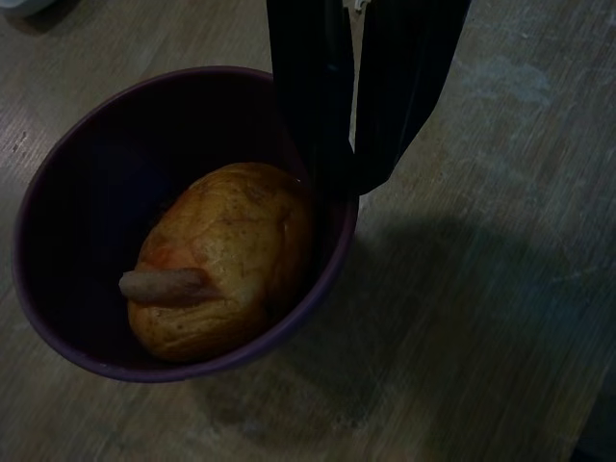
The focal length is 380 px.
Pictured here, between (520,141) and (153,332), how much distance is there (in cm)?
17.5

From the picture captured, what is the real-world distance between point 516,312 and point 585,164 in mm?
77

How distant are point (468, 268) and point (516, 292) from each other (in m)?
0.02

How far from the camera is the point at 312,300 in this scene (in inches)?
3.69

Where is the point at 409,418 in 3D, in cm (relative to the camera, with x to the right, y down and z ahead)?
(3.9, 7.0, 14.6)

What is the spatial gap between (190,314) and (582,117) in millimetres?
193

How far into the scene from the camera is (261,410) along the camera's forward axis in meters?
0.15

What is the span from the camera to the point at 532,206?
16.7 centimetres

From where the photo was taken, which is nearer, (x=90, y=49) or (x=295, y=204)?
(x=295, y=204)

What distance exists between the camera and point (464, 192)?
172mm

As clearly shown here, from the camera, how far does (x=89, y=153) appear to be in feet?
0.43

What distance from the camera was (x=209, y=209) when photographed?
115 mm

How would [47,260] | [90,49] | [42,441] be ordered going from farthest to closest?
[90,49]
[42,441]
[47,260]

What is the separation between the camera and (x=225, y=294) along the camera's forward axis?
109mm

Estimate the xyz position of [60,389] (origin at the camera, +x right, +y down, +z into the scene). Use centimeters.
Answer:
(-11.0, 6.7, 16.6)

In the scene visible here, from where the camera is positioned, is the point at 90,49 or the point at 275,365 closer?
the point at 275,365

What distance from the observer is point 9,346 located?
17.5 centimetres

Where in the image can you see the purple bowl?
(96,212)
